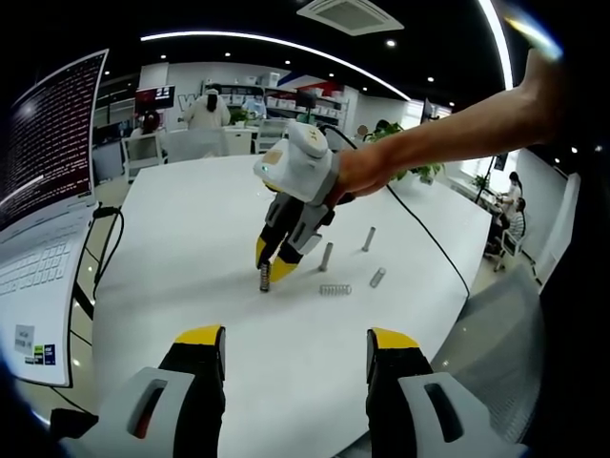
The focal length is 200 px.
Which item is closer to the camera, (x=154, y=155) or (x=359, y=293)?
(x=359, y=293)

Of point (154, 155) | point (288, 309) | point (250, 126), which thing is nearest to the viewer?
point (288, 309)

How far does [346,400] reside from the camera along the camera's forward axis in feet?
0.583

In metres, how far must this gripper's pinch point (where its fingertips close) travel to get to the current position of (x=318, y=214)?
0.144

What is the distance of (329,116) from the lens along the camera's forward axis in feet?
18.389

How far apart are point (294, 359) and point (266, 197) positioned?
48.4 centimetres

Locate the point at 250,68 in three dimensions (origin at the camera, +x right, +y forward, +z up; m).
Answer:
(-1.430, 4.103, 4.847)

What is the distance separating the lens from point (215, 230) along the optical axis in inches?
16.69

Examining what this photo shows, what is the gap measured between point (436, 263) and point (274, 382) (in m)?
0.468

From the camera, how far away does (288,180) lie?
191 millimetres

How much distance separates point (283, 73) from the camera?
4581mm

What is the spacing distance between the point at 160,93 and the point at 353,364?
3.611 metres

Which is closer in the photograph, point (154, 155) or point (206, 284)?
point (206, 284)

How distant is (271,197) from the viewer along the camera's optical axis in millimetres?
605

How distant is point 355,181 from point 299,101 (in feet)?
14.466

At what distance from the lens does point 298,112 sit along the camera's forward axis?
16.857 feet

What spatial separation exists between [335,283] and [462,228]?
0.780m

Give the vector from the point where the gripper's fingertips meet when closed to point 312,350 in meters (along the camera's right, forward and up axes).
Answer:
(0.012, 0.119, -0.089)

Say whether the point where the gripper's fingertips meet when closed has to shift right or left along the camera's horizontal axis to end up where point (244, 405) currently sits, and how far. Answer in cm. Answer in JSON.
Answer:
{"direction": "left", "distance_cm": 6.5}

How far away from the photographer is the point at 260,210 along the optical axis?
0.528 meters

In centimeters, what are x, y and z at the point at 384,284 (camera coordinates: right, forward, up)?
(16.2, 35.6, -9.0)

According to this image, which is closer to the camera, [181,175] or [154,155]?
[181,175]

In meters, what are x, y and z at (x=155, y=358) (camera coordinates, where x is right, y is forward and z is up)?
(-0.184, 0.173, -0.153)

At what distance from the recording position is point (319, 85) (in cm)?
516.7

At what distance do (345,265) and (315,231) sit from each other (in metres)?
0.177

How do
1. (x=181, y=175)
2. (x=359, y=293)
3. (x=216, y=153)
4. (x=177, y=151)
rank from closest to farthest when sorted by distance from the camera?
1. (x=359, y=293)
2. (x=181, y=175)
3. (x=177, y=151)
4. (x=216, y=153)

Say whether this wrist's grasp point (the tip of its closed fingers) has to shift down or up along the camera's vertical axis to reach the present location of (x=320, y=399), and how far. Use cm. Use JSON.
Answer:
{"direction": "down", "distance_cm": 12.8}
